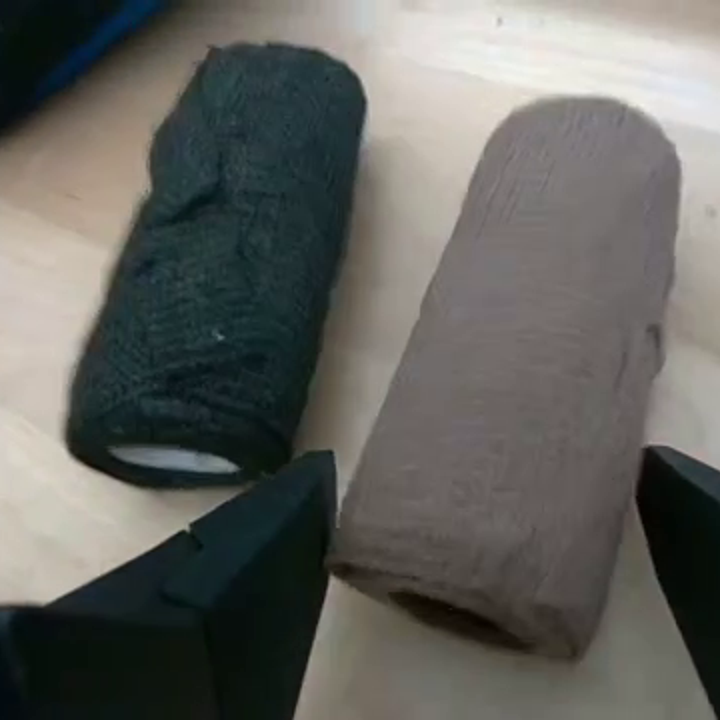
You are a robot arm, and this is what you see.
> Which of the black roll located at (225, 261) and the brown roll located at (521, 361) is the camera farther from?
The black roll
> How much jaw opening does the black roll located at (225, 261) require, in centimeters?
Roughly 4 centimeters
